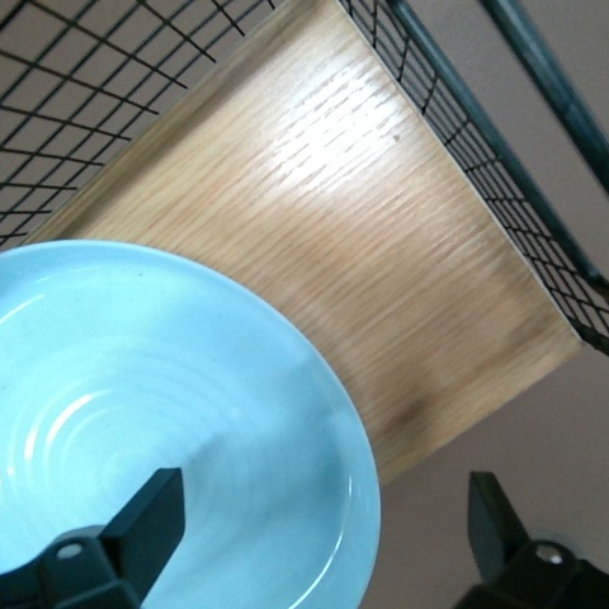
1. Which way is the plate near column 119, row 382 from the gripper, left or right?
For the plate near column 119, row 382, it's left.
2. Per the end effector's camera, does it need to go up or down to point at the plate near column 119, row 382?
Nudge it up.
